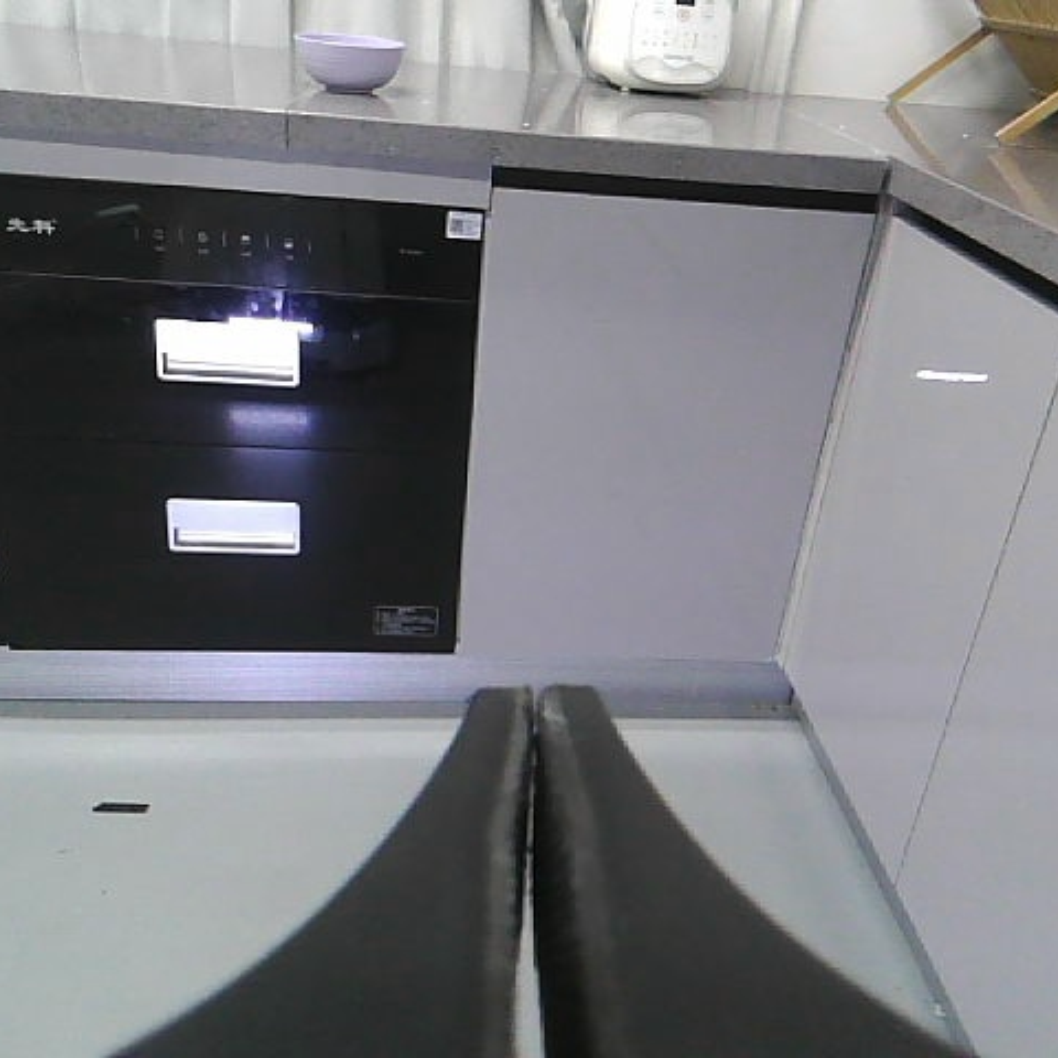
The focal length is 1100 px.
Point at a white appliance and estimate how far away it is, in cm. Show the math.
Location: (660, 45)
Endpoints: (585, 46), (730, 46)
Size in the image = 730 - 585 = 145 px
Physical size ≈ 21.4 cm
Distance from the camera = focal length × physical size / size in the image = 1100 × 21.4 / 145 = 162.3 cm
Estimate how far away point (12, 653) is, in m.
1.49
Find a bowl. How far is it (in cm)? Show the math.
Location: (342, 60)
Endpoints: (305, 62), (400, 62)
Size in the image = 400 - 305 = 95 px
Physical size ≈ 11.2 cm
Distance from the camera = focal length × physical size / size in the image = 1100 × 11.2 / 95 = 129.7 cm
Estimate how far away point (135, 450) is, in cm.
136.5
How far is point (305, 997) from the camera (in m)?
0.06
